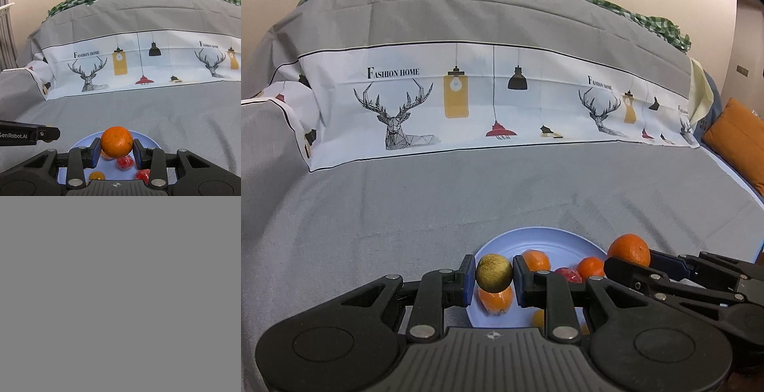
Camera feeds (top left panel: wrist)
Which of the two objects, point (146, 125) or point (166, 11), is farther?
point (166, 11)

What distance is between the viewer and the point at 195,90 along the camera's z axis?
1.620ft

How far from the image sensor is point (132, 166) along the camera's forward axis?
247 mm

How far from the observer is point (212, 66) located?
1.970ft

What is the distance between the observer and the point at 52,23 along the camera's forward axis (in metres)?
0.65

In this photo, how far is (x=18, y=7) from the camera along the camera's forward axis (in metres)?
0.73

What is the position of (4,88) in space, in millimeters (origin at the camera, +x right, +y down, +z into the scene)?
(-414, -45, 379)

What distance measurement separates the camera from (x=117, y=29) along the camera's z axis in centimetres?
62.6

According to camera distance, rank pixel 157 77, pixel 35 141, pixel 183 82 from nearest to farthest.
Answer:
pixel 35 141, pixel 183 82, pixel 157 77

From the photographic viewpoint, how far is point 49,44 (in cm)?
64.2

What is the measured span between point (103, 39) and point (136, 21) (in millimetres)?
185

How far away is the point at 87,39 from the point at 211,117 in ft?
2.07

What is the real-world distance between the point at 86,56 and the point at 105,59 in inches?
3.87

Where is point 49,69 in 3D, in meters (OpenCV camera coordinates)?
(-0.360, -0.150, 0.643)

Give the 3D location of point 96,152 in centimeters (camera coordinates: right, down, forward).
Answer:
(-2.0, 4.6, 11.0)

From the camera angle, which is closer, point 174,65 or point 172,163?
point 172,163

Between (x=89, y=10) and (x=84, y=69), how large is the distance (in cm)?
32.3

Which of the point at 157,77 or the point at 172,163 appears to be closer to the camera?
the point at 172,163

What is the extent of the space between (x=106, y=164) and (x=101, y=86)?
420 millimetres

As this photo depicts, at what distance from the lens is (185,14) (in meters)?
0.56

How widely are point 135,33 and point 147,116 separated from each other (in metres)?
0.43

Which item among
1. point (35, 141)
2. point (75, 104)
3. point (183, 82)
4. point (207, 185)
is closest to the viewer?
point (207, 185)

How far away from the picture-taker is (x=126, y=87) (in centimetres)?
59.8
